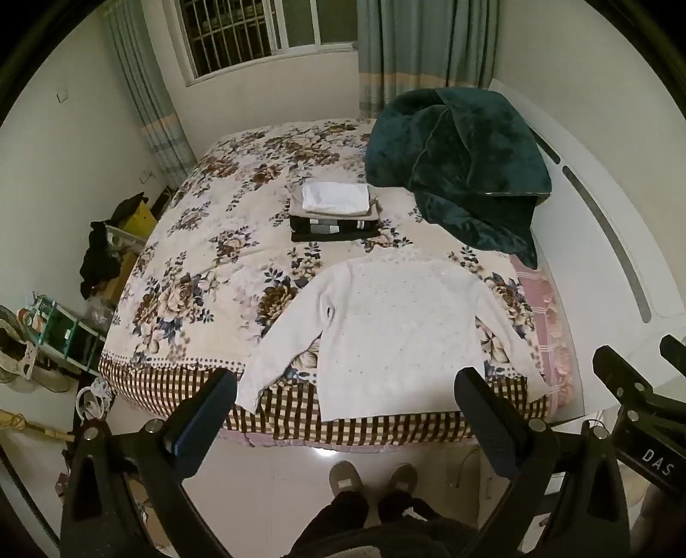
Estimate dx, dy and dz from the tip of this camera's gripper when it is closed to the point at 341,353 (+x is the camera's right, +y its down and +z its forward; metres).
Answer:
(-0.010, 0.121, 0.529)

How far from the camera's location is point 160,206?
180.7cm

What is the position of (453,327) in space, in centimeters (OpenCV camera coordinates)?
(29.8, 9.5, 67.9)

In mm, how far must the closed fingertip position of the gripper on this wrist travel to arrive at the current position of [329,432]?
551

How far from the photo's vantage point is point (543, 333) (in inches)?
26.19

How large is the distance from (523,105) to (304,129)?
48.01 inches

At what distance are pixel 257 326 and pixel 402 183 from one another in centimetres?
76.4

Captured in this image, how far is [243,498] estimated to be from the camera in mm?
785

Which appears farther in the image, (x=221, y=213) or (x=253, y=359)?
(x=221, y=213)

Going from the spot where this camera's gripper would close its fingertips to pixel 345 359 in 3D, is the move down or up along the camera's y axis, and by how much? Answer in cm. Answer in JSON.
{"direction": "down", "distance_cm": 13.3}

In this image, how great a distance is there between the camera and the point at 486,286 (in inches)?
28.94

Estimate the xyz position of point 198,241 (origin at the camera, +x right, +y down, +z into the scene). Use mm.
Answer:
(-582, -201, 918)

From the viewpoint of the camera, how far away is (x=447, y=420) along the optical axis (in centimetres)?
55.9

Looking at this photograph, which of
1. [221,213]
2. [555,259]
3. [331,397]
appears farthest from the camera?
[221,213]

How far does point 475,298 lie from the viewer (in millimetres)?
720

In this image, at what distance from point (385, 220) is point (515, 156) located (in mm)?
579

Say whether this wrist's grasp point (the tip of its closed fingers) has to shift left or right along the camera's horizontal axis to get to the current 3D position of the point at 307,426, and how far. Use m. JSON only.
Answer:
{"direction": "left", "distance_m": 0.093}

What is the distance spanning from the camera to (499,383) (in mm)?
592

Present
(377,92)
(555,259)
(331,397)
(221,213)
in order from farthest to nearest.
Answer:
(377,92) → (221,213) → (555,259) → (331,397)

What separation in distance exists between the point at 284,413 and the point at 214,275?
0.51 metres

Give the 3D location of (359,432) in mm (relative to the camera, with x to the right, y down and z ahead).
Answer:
(36, 335, 572)

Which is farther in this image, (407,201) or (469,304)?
(407,201)

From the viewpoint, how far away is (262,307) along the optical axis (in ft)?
2.47

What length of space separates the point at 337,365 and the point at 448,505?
82.3 centimetres

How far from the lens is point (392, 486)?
2.576ft

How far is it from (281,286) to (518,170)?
94.8cm

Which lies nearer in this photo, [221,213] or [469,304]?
[469,304]
